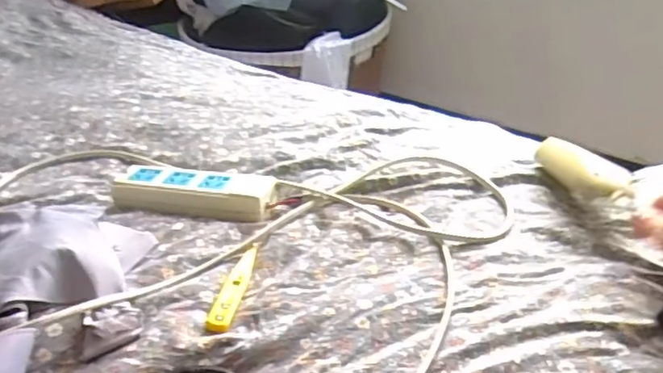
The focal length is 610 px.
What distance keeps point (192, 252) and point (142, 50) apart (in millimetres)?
608

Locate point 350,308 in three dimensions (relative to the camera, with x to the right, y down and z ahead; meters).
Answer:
(0.016, 0.101, 0.510)

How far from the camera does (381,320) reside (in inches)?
19.69

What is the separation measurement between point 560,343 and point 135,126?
61.6 centimetres

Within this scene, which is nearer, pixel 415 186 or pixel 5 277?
pixel 5 277

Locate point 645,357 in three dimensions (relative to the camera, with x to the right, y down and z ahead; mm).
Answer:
(226, 123, 440)

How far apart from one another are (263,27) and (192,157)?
2.598 ft

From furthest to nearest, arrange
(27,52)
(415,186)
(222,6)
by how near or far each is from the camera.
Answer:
(222,6) → (27,52) → (415,186)

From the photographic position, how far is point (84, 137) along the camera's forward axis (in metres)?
0.823

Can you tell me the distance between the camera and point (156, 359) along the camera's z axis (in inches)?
19.56

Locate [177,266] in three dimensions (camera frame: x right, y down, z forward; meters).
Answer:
(-0.148, 0.076, 0.588)

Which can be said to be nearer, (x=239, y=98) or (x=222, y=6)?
(x=239, y=98)

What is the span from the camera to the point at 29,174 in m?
0.766

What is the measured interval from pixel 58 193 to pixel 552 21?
6.064 ft

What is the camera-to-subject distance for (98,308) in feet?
1.737

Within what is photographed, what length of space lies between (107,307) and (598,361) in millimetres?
395

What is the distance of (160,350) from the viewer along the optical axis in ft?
1.650

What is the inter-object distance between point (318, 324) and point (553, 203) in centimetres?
29.9

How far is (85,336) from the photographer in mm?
515

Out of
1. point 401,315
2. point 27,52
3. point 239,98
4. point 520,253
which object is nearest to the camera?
point 401,315

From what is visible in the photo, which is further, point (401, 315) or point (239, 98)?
point (239, 98)

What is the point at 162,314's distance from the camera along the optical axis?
0.533 metres

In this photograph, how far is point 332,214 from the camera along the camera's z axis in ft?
2.143
